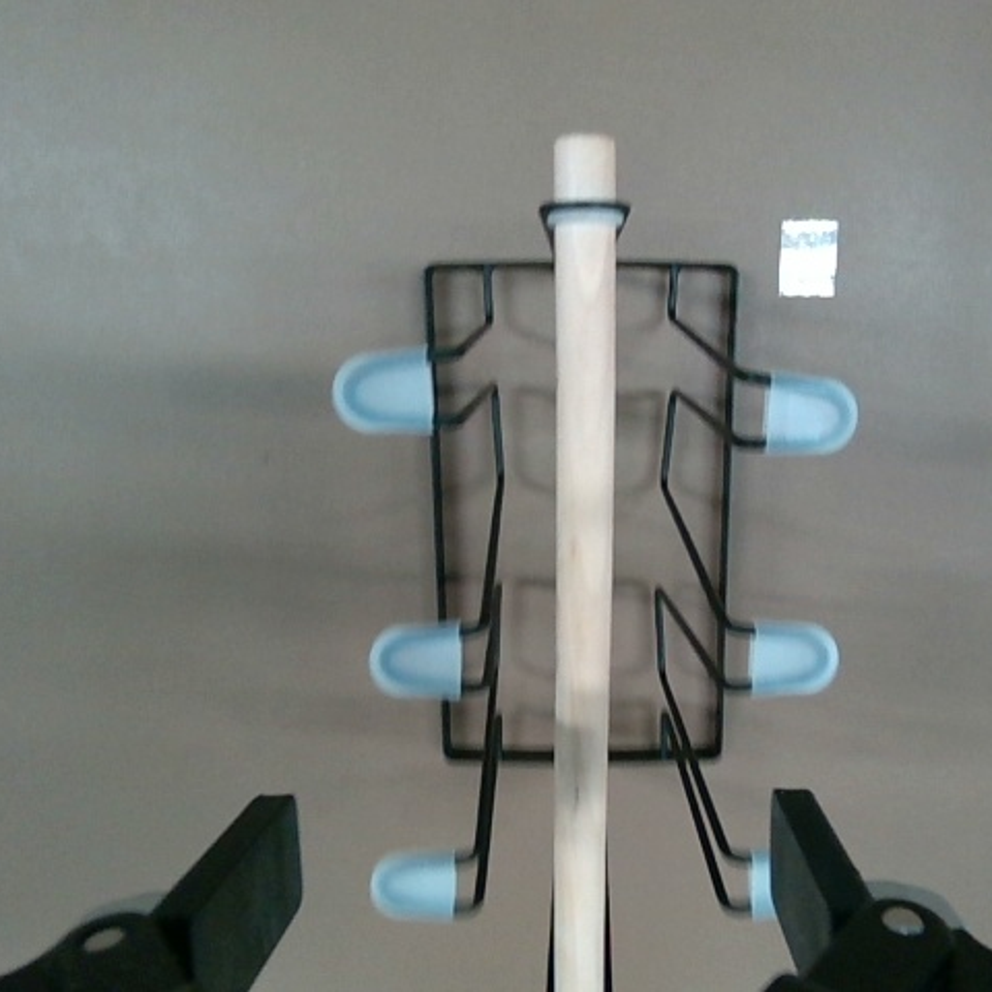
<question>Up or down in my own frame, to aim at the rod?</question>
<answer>up</answer>
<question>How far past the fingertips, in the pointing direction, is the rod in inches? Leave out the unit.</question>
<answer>0.6</answer>
